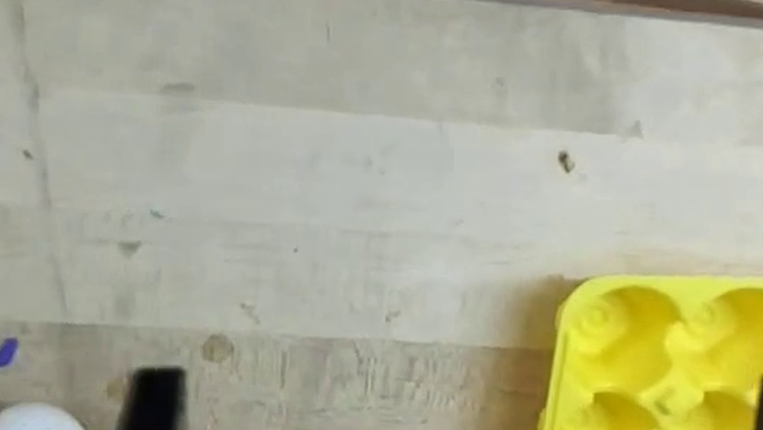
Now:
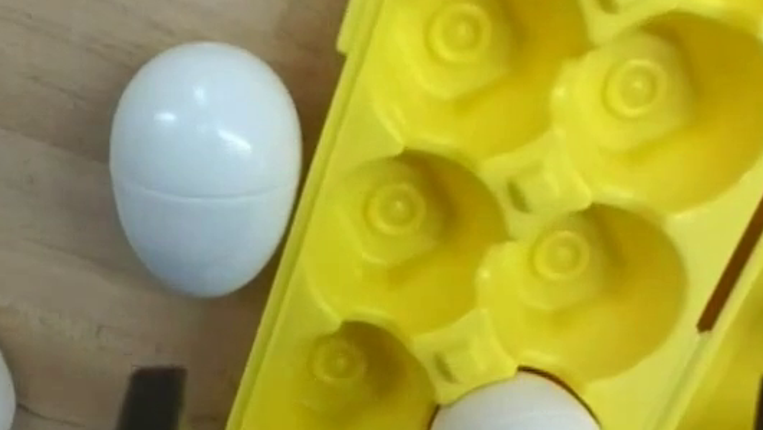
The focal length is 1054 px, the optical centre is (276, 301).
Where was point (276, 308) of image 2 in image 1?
out of view
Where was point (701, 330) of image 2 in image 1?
out of view
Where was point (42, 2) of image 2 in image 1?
out of view
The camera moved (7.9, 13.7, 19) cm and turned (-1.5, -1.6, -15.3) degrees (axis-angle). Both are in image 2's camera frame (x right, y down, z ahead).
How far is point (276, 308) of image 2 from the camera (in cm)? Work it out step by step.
Same point in image 1: out of view, so can't triangulate
Depth ≈ 25.7 cm
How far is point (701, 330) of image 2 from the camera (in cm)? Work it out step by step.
Same point in image 1: out of view, so can't triangulate
Depth ≈ 26.0 cm
